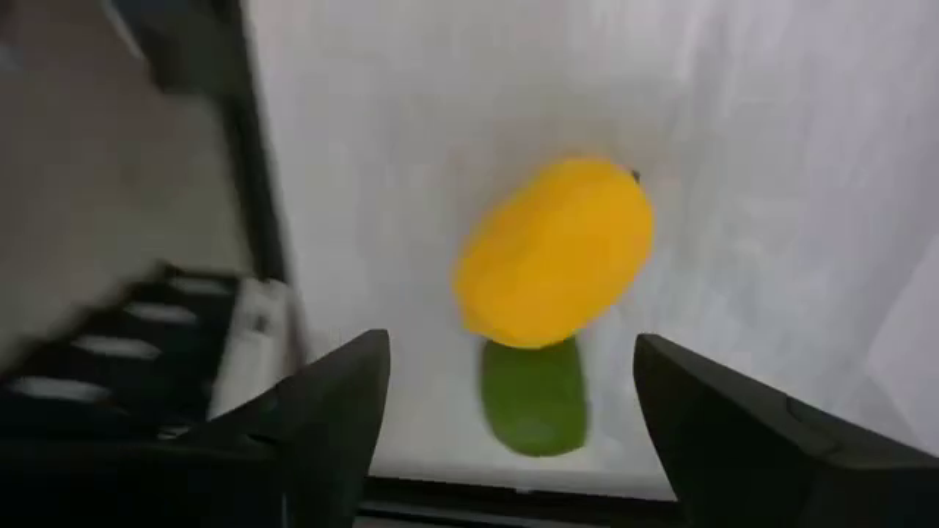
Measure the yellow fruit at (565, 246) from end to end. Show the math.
Real size: about 6.5 cm
Opposite edges: (467, 326), (638, 188)
Size in pixels = sqrt((638 - 467)^2 + (326 - 188)^2) = 220 px
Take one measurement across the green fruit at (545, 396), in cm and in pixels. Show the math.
Real size: about 3.6 cm
Opposite edges: (483, 399), (584, 395)
Size in pixels = sqrt((584 - 483)^2 + (399 - 395)^2) = 101 px
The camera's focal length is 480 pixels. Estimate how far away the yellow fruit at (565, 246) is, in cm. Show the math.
Distance = focal length * real size / size in pixels = 480 * 6.5 / 220 = 14.2 cm
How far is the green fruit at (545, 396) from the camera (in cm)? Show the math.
Distance = focal length * real size / size in pixels = 480 * 3.6 / 101 = 17.1 cm
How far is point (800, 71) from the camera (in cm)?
14.8
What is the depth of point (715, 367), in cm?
8.8
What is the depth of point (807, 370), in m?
0.20
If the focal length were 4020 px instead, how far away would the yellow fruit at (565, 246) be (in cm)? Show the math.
Distance = focal length * real size / size in pixels = 4020 * 6.5 / 220 = 118.8 cm
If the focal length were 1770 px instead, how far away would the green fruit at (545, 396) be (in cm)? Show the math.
Distance = focal length * real size / size in pixels = 1770 * 3.6 / 101 = 63.1 cm
